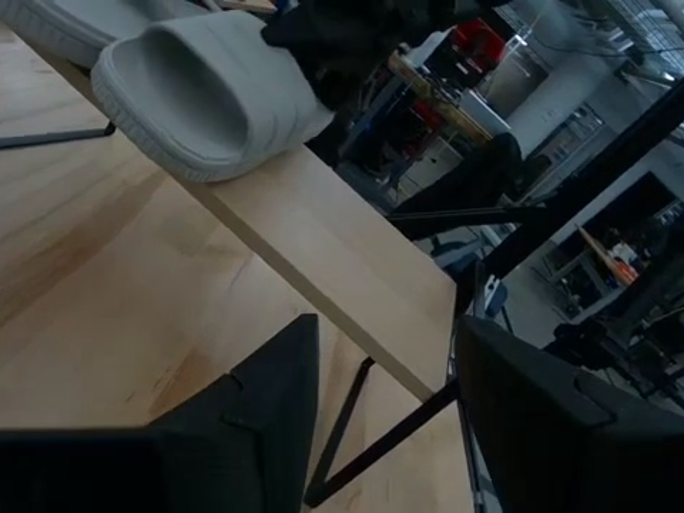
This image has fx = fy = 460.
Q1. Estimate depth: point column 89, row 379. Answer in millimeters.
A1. 308 millimeters

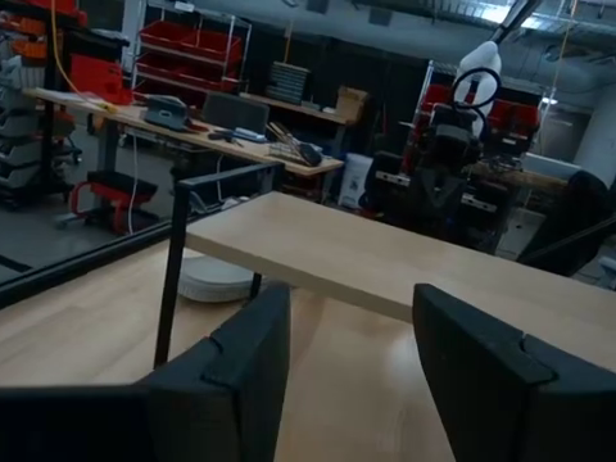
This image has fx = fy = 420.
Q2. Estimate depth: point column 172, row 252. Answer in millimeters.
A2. 290 millimeters

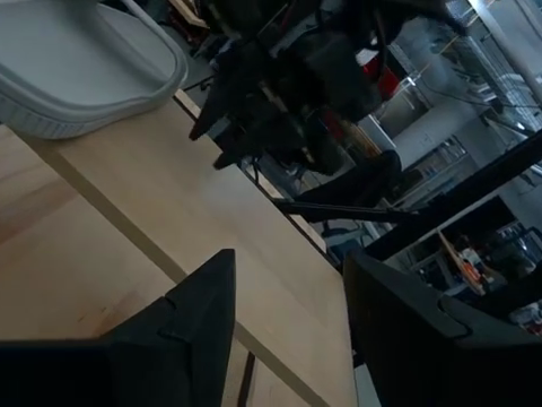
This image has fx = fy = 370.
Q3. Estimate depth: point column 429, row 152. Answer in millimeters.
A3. 4069 millimeters

